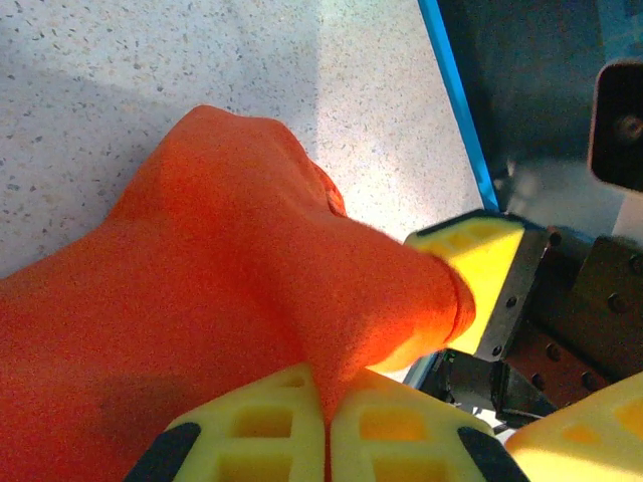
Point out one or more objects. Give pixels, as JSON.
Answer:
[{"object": "t-shirt", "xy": [231, 292]}]

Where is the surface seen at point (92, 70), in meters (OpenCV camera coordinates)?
(-0.130, -0.096, 0.220)

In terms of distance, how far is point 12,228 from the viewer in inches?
7.52

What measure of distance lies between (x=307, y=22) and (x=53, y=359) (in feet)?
1.057

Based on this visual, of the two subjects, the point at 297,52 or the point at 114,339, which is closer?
the point at 114,339

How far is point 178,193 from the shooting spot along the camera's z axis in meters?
0.197

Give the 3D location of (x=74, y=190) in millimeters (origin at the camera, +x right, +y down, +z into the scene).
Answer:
(-134, -27, 211)

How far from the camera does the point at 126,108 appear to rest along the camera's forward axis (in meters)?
0.232

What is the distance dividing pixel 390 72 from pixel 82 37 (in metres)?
0.313

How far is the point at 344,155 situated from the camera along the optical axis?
373 millimetres

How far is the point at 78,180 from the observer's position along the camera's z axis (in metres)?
0.212

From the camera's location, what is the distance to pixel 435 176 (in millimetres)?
499

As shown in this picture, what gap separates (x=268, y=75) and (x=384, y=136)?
157mm

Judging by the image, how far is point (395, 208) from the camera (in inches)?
16.93

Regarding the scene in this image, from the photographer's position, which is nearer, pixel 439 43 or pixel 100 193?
pixel 100 193

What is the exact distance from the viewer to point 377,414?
0.070 metres

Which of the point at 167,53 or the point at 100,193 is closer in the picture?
the point at 100,193

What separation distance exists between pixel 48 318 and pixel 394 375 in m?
0.332
